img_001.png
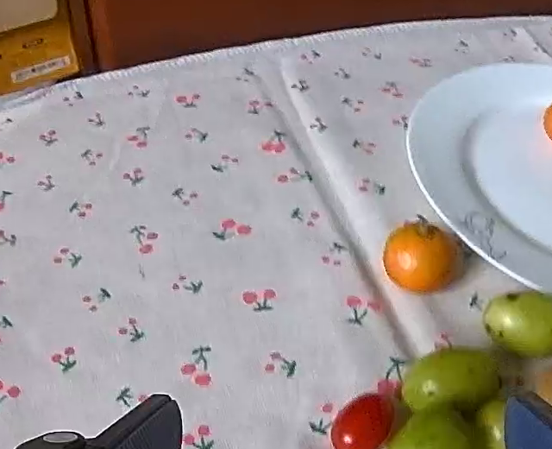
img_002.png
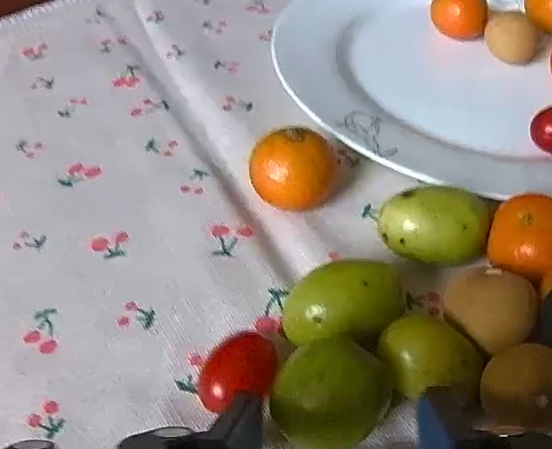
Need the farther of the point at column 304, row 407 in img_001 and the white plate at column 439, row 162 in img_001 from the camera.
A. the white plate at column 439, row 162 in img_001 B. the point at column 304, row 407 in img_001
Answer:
A.
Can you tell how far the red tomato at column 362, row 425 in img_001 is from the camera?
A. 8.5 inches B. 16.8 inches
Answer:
A.
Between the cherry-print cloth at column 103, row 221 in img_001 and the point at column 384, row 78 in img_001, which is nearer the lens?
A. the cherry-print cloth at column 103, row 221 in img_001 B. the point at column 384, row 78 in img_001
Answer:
A.
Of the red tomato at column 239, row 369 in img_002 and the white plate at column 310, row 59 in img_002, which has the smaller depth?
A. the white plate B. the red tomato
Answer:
B.
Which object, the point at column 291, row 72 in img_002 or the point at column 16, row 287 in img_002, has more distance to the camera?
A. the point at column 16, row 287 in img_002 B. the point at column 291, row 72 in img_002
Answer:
B.
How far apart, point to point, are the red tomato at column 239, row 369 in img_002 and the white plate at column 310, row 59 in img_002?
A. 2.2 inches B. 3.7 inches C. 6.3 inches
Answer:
C.
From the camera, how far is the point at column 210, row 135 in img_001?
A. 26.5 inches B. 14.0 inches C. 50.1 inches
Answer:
B.
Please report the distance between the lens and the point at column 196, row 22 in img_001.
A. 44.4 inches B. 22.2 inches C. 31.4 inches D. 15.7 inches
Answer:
D.
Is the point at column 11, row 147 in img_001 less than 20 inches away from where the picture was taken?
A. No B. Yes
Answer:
B.
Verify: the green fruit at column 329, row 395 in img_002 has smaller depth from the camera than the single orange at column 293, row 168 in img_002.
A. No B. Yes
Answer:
B.
